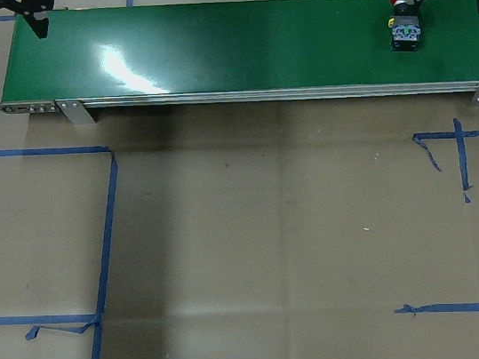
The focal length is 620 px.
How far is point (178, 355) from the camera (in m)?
0.77
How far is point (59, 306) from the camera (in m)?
0.80
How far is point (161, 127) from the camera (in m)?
0.91
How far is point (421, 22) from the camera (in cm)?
86.1
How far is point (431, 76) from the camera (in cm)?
83.5
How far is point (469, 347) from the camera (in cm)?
75.9
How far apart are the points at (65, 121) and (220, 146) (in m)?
0.24
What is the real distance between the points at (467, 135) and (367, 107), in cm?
14.6
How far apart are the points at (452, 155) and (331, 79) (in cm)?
20.1
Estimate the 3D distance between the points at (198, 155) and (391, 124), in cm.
27.9
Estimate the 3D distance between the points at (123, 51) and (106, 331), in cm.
38.1
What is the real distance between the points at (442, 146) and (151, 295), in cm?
44.4
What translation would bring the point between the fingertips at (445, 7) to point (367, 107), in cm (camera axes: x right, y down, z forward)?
-8.9, 12.4, 8.7
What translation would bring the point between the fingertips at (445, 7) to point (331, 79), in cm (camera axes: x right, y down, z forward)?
-14.8, 9.1, 2.6
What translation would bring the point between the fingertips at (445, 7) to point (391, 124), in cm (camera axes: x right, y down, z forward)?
-5.7, 15.1, 7.3
